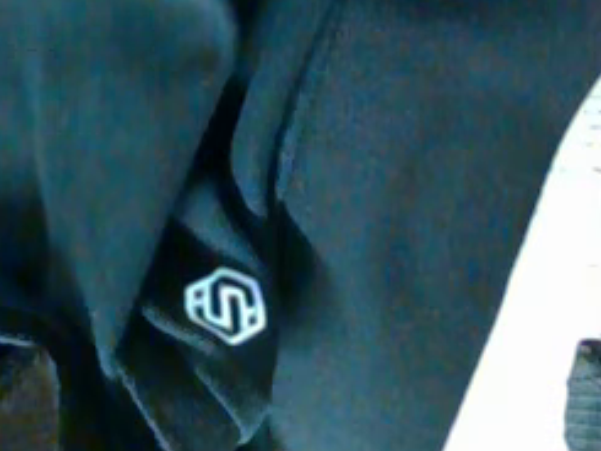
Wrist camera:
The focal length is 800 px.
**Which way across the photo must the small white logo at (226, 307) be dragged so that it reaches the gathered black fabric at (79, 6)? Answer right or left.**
Left

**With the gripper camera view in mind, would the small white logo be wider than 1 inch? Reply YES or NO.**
NO

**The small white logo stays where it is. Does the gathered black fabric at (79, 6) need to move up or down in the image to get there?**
Down

